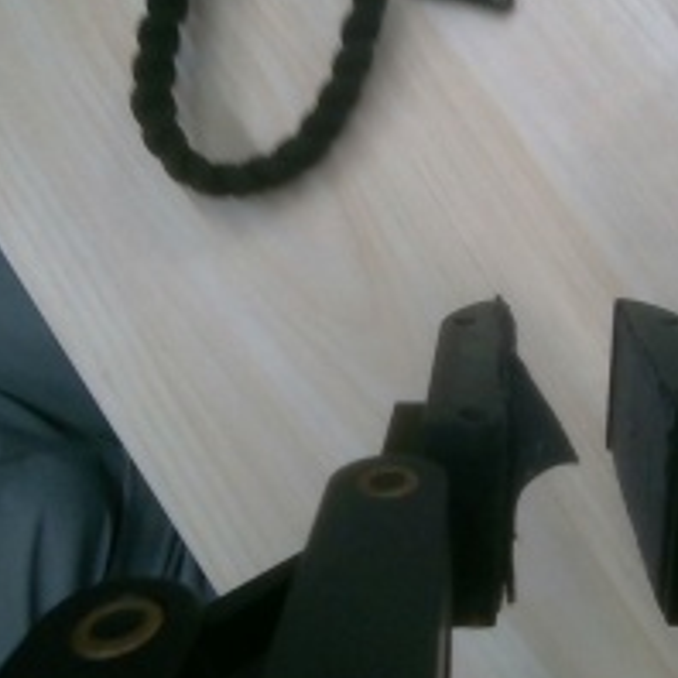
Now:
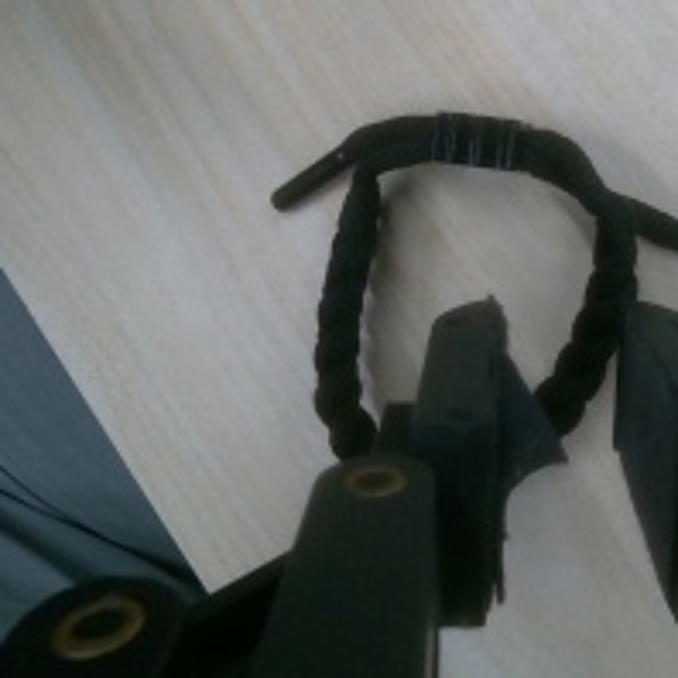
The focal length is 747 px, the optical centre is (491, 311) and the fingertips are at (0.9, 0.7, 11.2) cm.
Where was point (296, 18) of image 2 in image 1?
out of view
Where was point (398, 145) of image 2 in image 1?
out of view
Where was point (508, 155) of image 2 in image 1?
out of view
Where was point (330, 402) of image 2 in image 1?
[154, 138]
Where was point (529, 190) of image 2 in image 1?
out of view
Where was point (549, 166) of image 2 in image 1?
out of view
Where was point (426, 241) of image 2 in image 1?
[238, 1]
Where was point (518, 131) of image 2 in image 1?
out of view
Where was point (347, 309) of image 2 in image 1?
[162, 58]
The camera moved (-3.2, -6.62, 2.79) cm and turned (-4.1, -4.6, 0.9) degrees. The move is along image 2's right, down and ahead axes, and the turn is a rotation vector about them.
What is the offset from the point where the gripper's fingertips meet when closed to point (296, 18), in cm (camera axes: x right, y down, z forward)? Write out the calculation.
Match in image 1: out of view, so can't triangulate
Estimated depth: about 13.6 cm
Right of the camera = (x - centre x) * depth / focal length = (296 - 491) * 13.6 / 747 = -3.6 cm
Down from the camera = (y - centre y) * depth / focal length = (18 - 311) * 13.6 / 747 = -5.3 cm
From the fingertips = (right, down, depth) - fingertips = (-3.6, -5.3, 13.6) - (0.9, 0.7, 11.2) = (-4.5, -6.0, 2.4) cm
Between the fingers? no
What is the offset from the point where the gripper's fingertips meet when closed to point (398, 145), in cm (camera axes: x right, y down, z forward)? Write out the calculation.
Match in image 1: out of view, so can't triangulate
Estimated depth: about 12.5 cm
Right of the camera = (x - centre x) * depth / focal length = (398 - 491) * 12.5 / 747 = -1.6 cm
Down from the camera = (y - centre y) * depth / focal length = (145 - 311) * 12.5 / 747 = -2.8 cm
From the fingertips = (right, down, depth) - fingertips = (-1.6, -2.8, 12.5) - (0.9, 0.7, 11.2) = (-2.5, -3.5, 1.3) cm
Between the fingers? no
